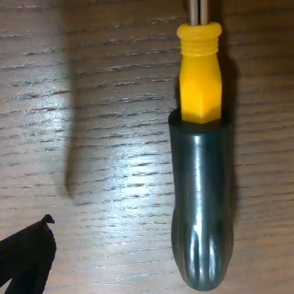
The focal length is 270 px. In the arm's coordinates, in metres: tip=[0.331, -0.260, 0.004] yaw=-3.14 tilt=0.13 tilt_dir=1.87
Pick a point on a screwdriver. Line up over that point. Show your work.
Screwdriver: pixel (200, 188)
Where the gripper would land: (177, 243)
Error right in the picture ~ 0.007 m
Error up in the picture ~ 0.027 m
Picture right, in the arm's axes = (cos(yaw), sin(yaw)) = (cos(-3.14), sin(-3.14)) = (-1.000, -0.002)
Picture up, in the arm's axes = (-sin(yaw), cos(yaw)) = (0.002, -1.000)
Move = error right * picture right + error up * picture up = 0.007 * (-1.000, -0.002) + 0.027 * (0.002, -1.000) = (-0.007, -0.027) m
New position = tip + move = (0.331, -0.260) + (-0.007, -0.027) = (0.324, -0.287) m
Length of the move = sqrt((-0.007)**2 + (-0.027)**2) = 0.028 m
Lined up to begin with (within 0.02 m)? 0.028 >= 0.02, so no
